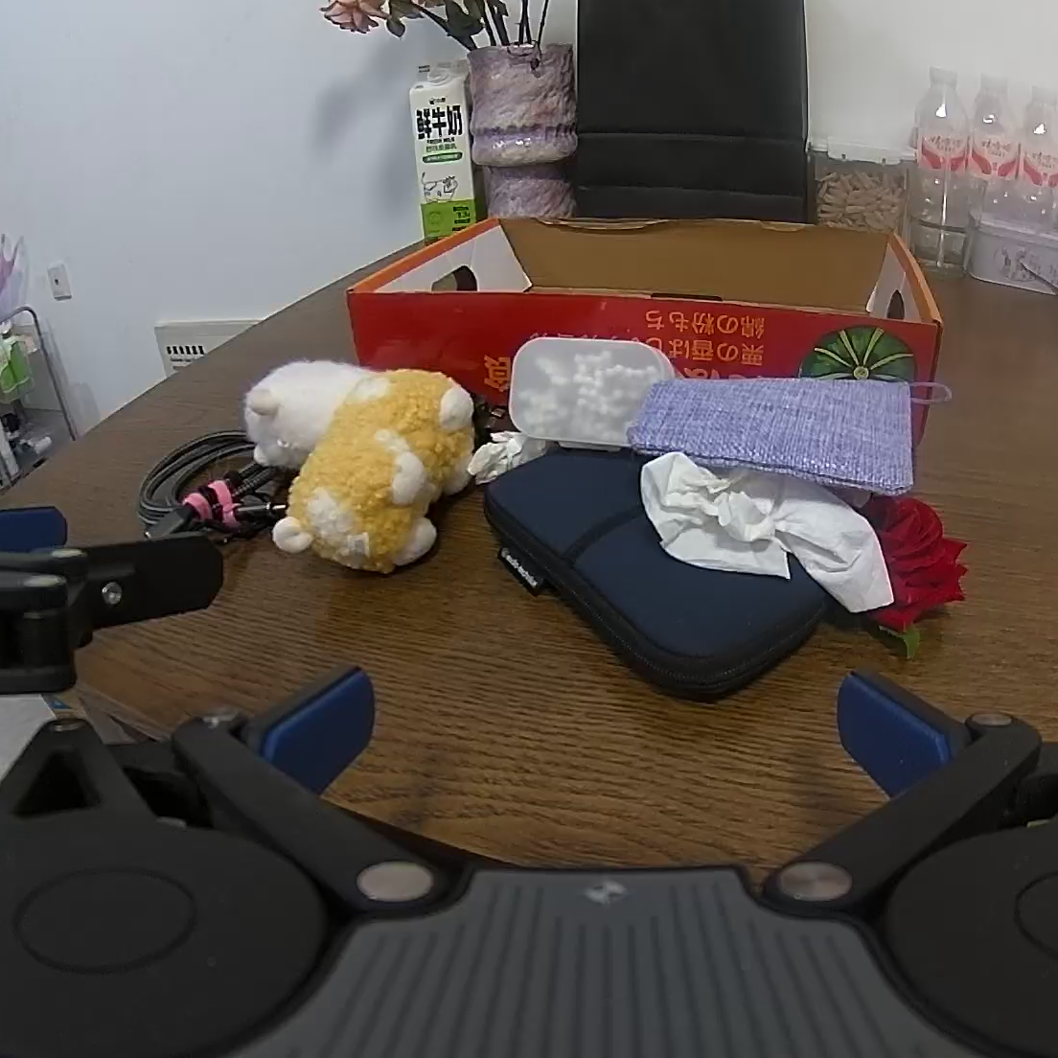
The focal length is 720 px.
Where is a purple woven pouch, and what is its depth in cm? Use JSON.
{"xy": [838, 432], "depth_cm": 24.9}
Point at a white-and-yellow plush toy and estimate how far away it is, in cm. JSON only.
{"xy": [396, 446], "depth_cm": 27.3}
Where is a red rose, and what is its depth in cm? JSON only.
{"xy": [918, 554], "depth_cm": 23.7}
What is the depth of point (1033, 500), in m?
0.308
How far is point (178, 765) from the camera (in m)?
0.074
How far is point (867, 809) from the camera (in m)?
0.184
